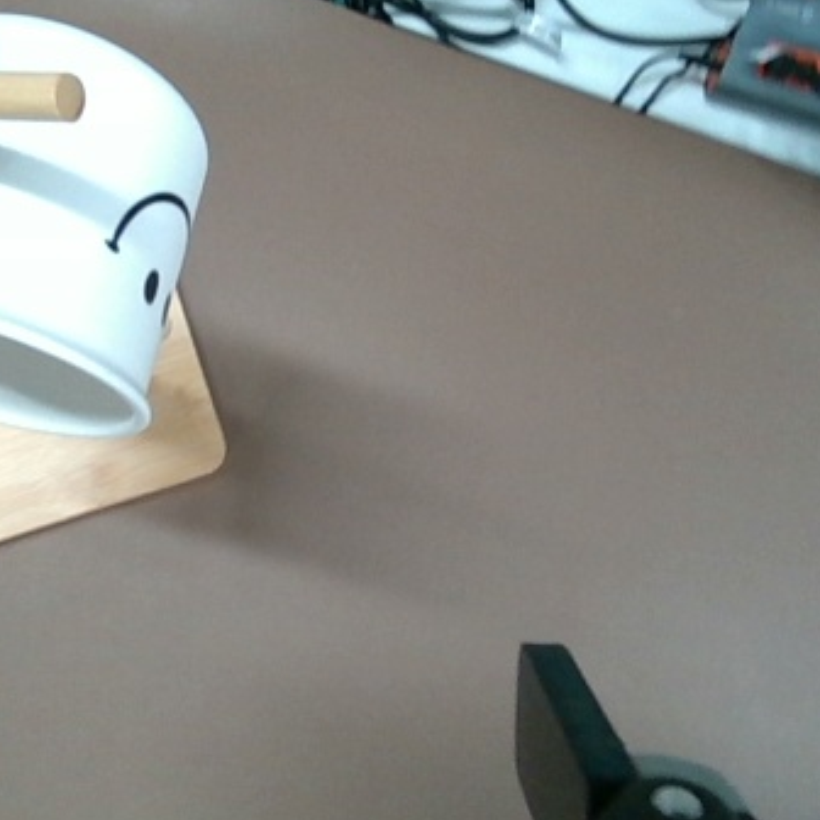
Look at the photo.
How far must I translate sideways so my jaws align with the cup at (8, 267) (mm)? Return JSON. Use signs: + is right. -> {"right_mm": -56}
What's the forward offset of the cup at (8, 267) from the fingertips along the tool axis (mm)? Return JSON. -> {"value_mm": 58}
